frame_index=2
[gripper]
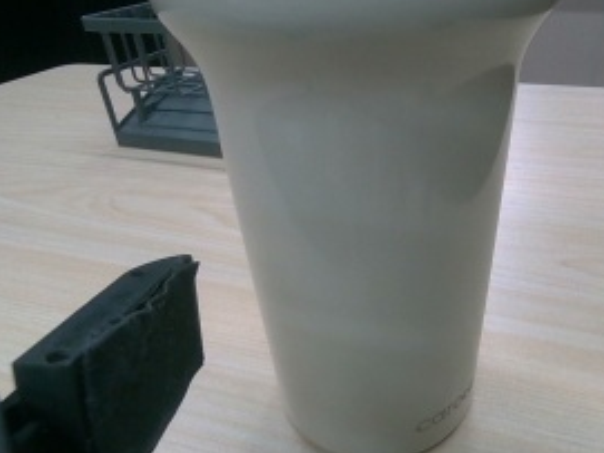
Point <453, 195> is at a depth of 11.1 centimetres.
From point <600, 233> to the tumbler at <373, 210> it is 21.5 centimetres.
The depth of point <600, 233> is 25.9 centimetres.
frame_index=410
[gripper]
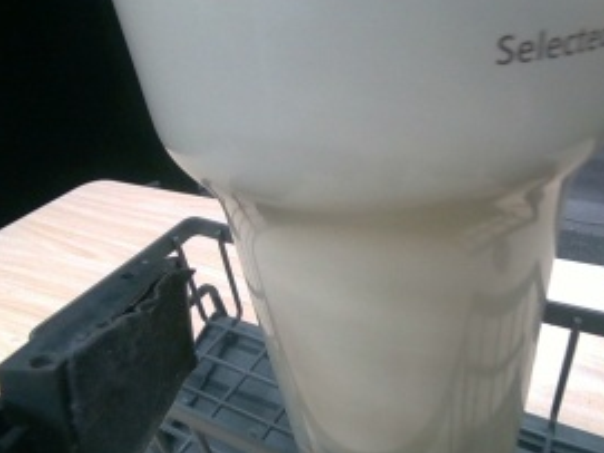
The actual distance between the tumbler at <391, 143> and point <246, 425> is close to 20.0 centimetres.
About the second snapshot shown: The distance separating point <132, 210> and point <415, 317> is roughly 44.2 centimetres.
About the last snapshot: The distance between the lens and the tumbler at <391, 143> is 6.6 centimetres.
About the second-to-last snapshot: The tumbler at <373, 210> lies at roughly 11.0 centimetres from the camera.
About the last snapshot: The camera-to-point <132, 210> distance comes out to 49.2 centimetres.
